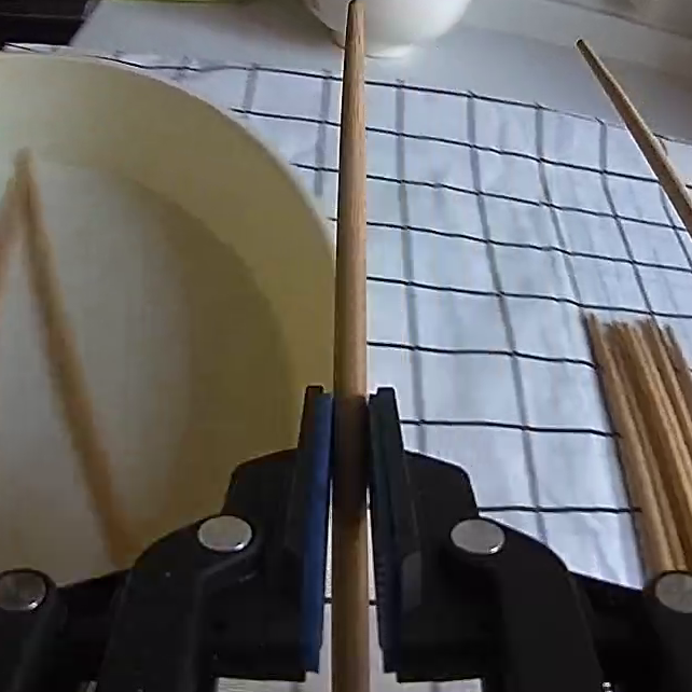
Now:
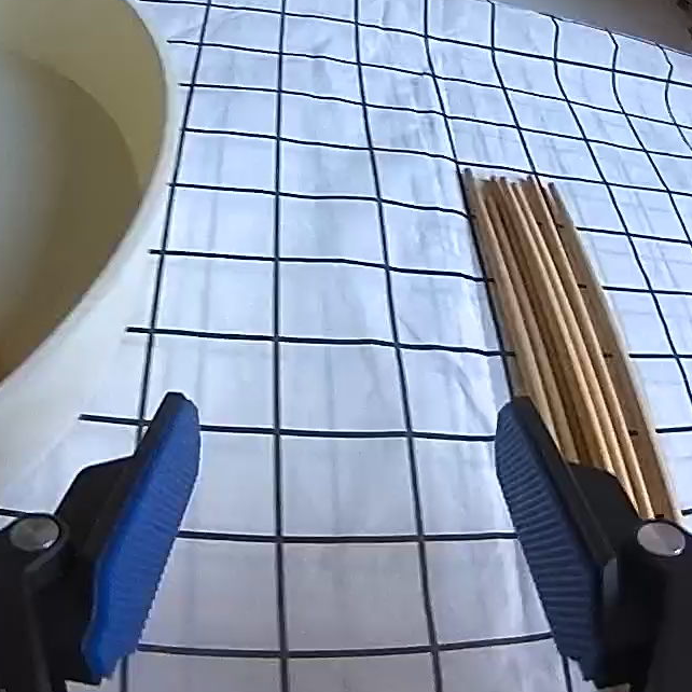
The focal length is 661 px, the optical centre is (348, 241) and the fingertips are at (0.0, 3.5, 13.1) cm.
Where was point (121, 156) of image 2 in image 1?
[262, 314]
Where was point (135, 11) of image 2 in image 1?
[268, 150]
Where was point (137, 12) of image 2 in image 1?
[269, 150]
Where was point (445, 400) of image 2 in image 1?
[581, 561]
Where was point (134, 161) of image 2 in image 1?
[279, 322]
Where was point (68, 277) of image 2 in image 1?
[213, 457]
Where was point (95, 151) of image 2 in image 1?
[231, 304]
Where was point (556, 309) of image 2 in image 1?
[678, 462]
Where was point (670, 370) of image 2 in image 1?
out of view
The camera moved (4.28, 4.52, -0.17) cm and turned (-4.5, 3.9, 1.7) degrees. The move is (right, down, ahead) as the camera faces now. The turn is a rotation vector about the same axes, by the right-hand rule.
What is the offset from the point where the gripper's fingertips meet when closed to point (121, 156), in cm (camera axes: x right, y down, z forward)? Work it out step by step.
Match in image 1: (262, 314)
Lens distortion: small
Corrected for the turn = (262, 314) rotated by (4.5, -3.9, -1.7) degrees = (218, 266)
Shift in y = 266 - 156 = 110 px
Pixels from centre = 266 - 241 = 25 px
Depth = (focal length * move down - pixels from centre * move ahead) / shift = (661 * 4.52 - 25 * (-0.17)) / 110 = (2987.72 - (-4.25)) / 110 = 2991.97 / 110 = 27.2 cm
Right of the camera ≈ -9.8 cm
Down from the camera ≈ -3.6 cm
From the fingertips = (right, down, depth) - fingertips = (-9.8, -3.6, 27.2) - (0.0, 3.5, 13.1) = (-9.8, -7.1, 14.1) cm
If I closed now, would that point be between the fingertips? no
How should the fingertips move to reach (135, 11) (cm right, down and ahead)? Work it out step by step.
Match in image 1: (268, 150)
Lens distortion: too large to triangulate
Depth by eye ≈ 23.7 cm
Right of the camera ≈ -8.3 cm
Down from the camera ≈ -8.9 cm
From the fingertips = (right, down, depth) - fingertips = (-8.3, -8.9, 23.7) - (0.0, 3.5, 13.1) = (-8.3, -12.4, 10.6) cm
If I closed now, would that point be between the fingertips? no
